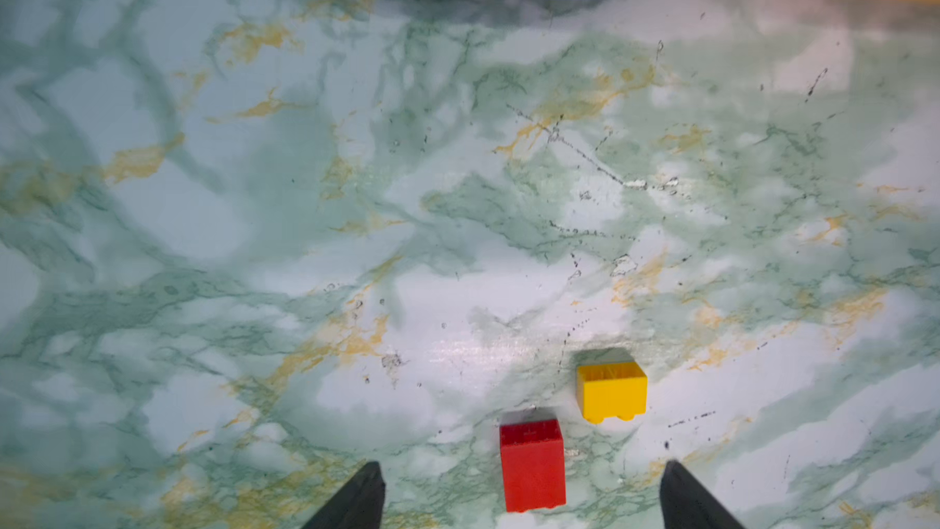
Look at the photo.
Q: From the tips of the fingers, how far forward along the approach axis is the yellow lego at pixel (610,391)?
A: I'd say 67 mm.
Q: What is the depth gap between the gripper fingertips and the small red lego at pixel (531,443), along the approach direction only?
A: Around 60 mm to go.
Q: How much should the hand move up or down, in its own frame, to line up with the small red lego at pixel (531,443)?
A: Move the gripper 58 mm down.
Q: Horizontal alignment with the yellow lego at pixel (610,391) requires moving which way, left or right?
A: The answer is right.
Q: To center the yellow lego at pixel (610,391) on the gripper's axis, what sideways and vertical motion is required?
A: It's 46 mm right and 33 mm down.
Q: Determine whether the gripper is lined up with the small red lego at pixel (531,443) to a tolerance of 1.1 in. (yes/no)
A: No
